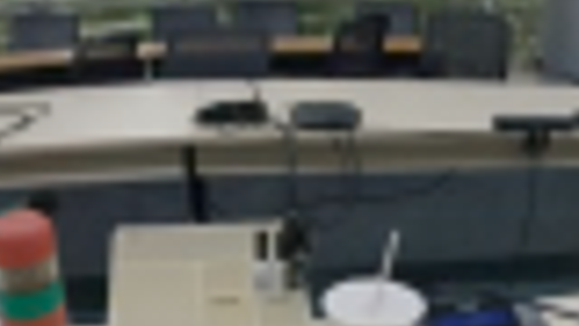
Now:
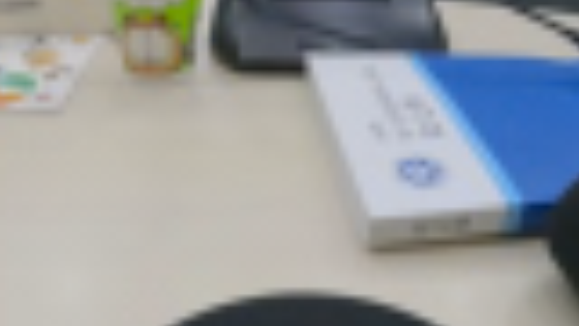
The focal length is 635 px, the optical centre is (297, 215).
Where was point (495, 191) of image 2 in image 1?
out of view
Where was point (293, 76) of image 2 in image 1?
out of view
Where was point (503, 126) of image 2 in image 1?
out of view
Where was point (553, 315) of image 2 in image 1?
out of view
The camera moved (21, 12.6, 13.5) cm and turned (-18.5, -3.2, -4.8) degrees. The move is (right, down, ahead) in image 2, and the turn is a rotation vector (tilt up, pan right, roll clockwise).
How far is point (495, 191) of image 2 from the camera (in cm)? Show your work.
In image 1: out of view, so can't triangulate
Depth ≈ 36.4 cm
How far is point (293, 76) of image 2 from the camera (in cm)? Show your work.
In image 1: out of view, so can't triangulate
Depth ≈ 52.3 cm
